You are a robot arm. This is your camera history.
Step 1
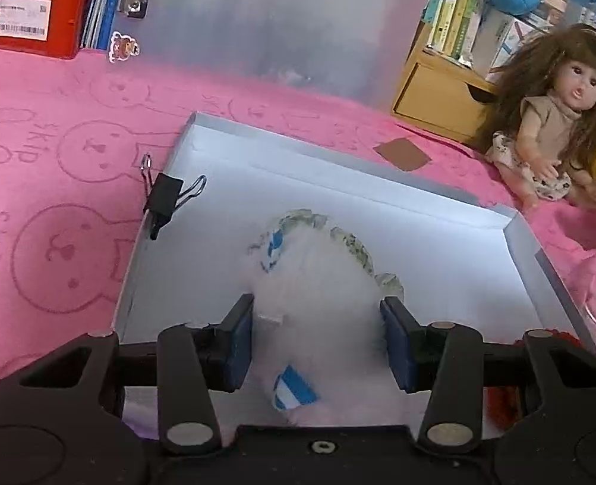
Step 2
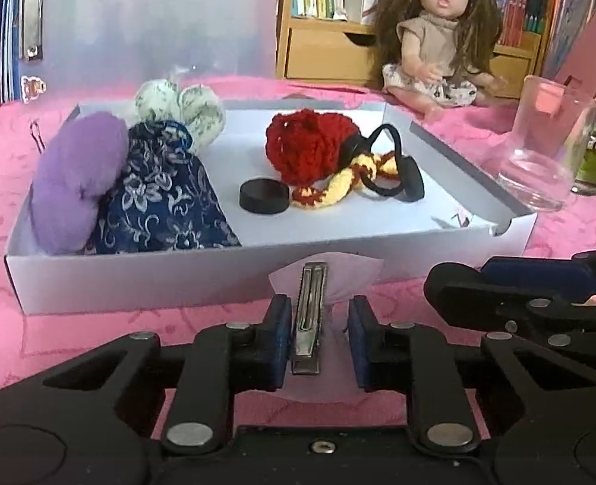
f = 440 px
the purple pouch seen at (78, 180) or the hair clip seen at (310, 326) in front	the hair clip
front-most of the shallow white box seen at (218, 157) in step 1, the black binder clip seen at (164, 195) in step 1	the black binder clip
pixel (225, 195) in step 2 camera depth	0.297 meters
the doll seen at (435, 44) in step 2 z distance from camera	0.526 meters
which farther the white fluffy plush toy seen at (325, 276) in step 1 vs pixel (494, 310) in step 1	pixel (494, 310) in step 1
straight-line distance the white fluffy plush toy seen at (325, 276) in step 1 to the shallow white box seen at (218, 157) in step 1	0.198 meters
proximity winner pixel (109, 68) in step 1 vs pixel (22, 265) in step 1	pixel (22, 265) in step 1
